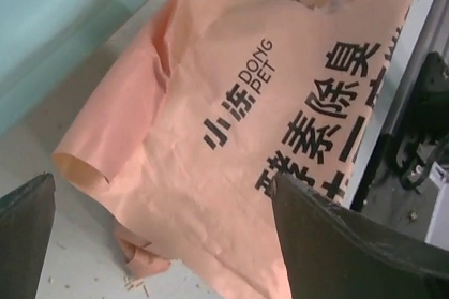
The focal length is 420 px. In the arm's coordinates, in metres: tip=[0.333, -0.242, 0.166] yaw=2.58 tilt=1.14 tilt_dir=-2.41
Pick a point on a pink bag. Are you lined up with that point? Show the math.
Pink bag: pixel (242, 86)
Going straight down, the gripper lands at: (135, 182)
Error right in the picture: about 0.054 m
Error up in the picture: about 0.046 m
Picture right, in the arm's axes = (cos(yaw), sin(yaw)) = (cos(2.58), sin(2.58)) = (-0.846, 0.533)
Picture up, in the arm's axes = (-sin(yaw), cos(yaw)) = (-0.533, -0.846)
Move = error right * picture right + error up * picture up = 0.054 * (-0.846, 0.533) + 0.046 * (-0.533, -0.846) = (-0.070, -0.010) m
Target = tip + move = (0.333, -0.242) + (-0.070, -0.010) = (0.263, -0.252) m
Distance to move = sqrt((-0.070)^2 + (-0.010)^2) = 0.071 m
Lined up (within 0.02 m)? 0.071 >= 0.02, so no
